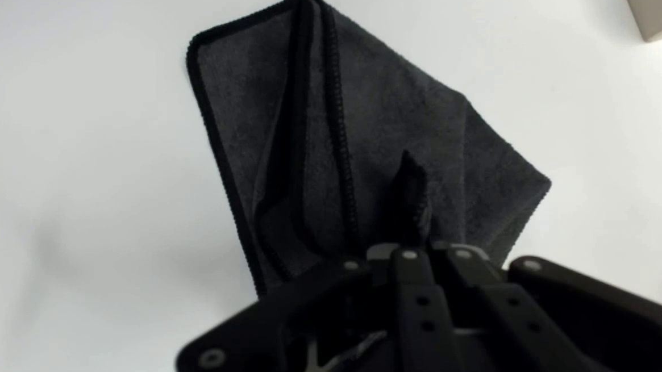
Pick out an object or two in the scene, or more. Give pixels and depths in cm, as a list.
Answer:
- dark towel (385, 126): 18.9 cm

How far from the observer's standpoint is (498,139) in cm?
22.5

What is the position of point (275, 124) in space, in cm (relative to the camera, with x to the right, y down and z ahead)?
(-3.0, -3.3, 22.8)

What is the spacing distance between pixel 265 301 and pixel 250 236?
0.410 ft

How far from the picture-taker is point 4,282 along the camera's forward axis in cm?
22.8

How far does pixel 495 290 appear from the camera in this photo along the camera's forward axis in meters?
0.101

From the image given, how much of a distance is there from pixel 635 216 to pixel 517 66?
106 millimetres

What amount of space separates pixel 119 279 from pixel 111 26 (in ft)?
0.474

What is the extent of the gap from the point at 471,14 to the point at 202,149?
174 mm

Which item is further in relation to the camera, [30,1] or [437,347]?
[30,1]

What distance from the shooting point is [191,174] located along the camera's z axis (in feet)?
0.767

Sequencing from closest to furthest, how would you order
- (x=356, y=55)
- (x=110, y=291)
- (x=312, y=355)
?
(x=312, y=355)
(x=356, y=55)
(x=110, y=291)

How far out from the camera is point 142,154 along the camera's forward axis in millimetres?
235

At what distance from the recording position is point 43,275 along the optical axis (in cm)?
22.8

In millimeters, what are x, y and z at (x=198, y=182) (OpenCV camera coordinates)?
(-74, -2, 233)

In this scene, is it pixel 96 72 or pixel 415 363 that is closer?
pixel 415 363

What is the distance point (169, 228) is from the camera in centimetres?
23.1

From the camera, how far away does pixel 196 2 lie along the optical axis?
24.4cm
